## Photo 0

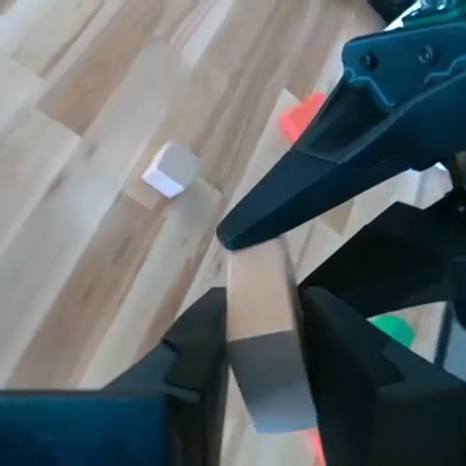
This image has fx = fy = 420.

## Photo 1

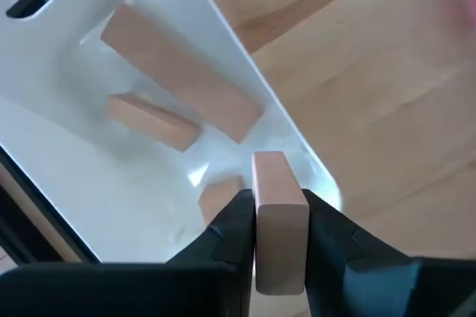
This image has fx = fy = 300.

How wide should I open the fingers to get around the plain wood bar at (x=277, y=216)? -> 0.6 inches
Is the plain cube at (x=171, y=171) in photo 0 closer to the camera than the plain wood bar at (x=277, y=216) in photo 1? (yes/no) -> no
